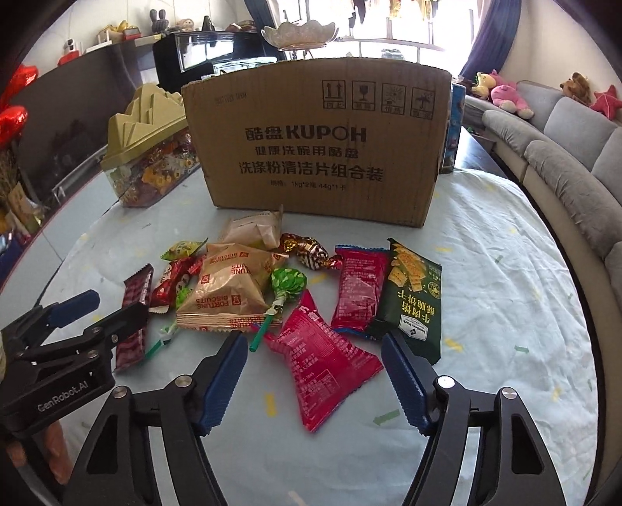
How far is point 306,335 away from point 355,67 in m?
0.172

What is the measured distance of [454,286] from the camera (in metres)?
0.167

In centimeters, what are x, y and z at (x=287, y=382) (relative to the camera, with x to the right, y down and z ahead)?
(-1.6, 6.8, 13.0)

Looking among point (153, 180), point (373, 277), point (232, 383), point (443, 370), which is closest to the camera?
point (232, 383)

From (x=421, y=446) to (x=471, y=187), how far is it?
1.036 feet

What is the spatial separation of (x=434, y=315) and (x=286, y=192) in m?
0.168

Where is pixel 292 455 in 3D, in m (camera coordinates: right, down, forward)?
(-0.012, 0.101, 0.100)

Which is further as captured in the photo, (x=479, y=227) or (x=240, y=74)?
(x=479, y=227)

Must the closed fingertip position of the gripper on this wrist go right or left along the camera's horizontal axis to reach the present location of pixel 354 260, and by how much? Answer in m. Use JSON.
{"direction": "right", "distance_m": 0.027}

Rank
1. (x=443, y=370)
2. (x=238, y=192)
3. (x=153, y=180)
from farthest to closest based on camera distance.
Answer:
1. (x=153, y=180)
2. (x=238, y=192)
3. (x=443, y=370)

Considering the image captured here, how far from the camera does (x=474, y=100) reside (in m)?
1.131

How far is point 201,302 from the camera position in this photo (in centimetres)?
13.2

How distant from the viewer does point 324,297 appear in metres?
0.170

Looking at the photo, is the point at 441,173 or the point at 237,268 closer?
the point at 237,268

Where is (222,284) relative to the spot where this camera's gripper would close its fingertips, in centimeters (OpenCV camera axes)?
(-5.6, -2.7, 0.6)

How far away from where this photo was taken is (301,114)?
0.156 metres

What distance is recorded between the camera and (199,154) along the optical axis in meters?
0.203

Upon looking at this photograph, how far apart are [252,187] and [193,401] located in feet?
0.672

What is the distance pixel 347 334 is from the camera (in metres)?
0.148

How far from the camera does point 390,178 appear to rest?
0.182m

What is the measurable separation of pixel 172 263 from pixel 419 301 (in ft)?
0.636

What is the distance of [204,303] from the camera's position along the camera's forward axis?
13.3 cm

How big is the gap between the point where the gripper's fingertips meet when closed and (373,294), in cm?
4.7

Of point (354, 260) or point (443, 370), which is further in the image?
point (354, 260)

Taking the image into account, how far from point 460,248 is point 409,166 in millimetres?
90

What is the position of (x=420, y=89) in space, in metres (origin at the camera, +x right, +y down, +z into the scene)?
(0.072, -0.122, 0.118)

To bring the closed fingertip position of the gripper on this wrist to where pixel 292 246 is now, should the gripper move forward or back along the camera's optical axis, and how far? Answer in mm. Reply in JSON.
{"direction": "forward", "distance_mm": 66}
